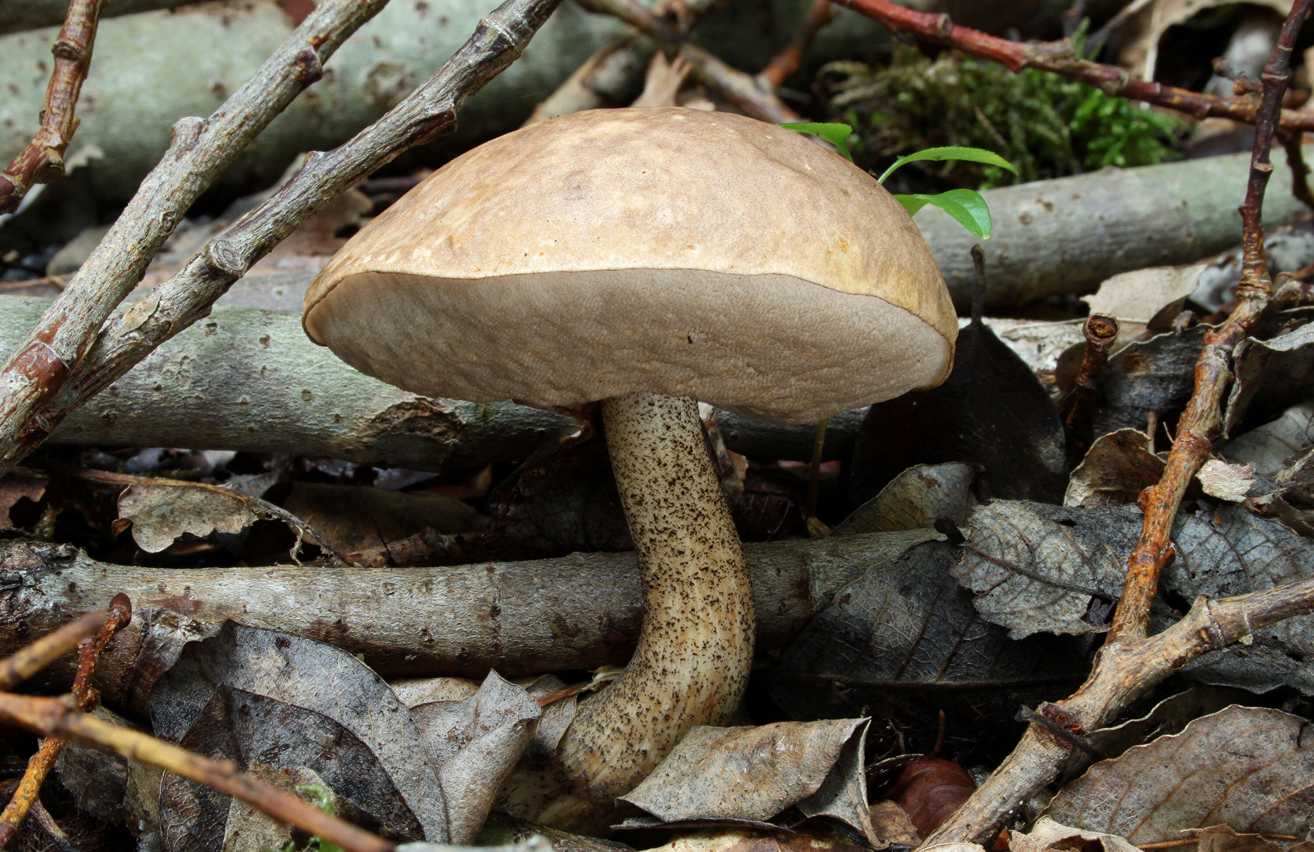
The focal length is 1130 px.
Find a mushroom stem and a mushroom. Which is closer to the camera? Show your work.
Mushroom stem: pixel (673, 618), depth ≈ 18.6 cm
Mushroom: pixel (645, 339), depth ≈ 15.9 cm
Depths: 15.9 < 18.6
Answer: mushroom
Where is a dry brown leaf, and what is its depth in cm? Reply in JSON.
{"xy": [196, 513], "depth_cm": 20.5}
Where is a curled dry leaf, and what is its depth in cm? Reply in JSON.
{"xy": [916, 650], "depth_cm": 18.1}
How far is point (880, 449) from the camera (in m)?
0.22
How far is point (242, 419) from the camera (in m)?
0.21
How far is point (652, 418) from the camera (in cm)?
19.2
